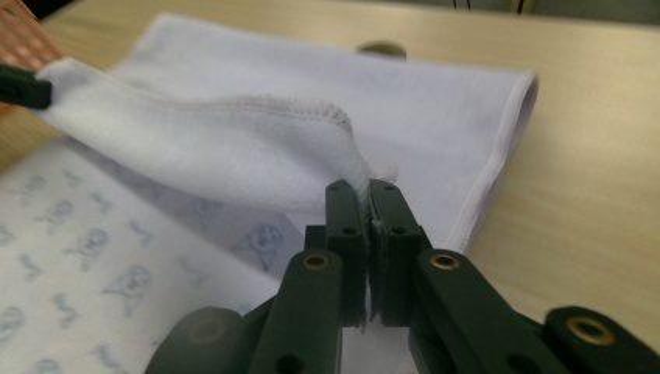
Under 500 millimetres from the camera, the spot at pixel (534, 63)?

yes

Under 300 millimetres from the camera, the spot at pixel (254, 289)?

yes

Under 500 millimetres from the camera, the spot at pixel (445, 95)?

yes

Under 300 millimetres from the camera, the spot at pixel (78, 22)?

no

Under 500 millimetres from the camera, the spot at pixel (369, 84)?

yes

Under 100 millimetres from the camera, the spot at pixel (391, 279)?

yes

